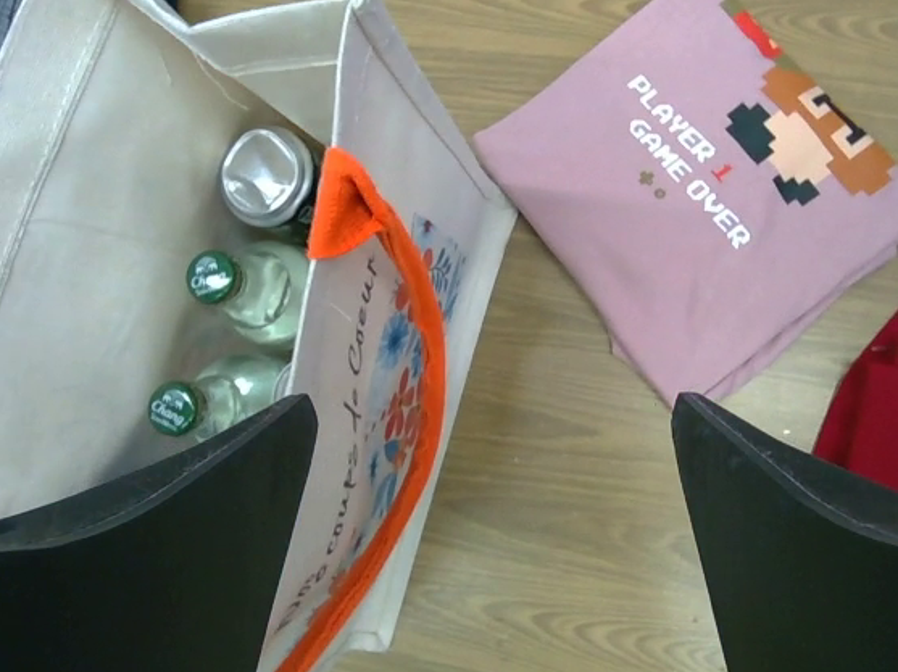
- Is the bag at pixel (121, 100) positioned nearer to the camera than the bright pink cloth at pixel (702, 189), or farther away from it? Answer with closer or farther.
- closer
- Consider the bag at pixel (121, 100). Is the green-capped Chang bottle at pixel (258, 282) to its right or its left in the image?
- right
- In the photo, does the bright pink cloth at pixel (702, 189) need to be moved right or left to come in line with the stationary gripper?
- left
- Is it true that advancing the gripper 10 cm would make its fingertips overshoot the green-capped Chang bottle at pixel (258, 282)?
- no
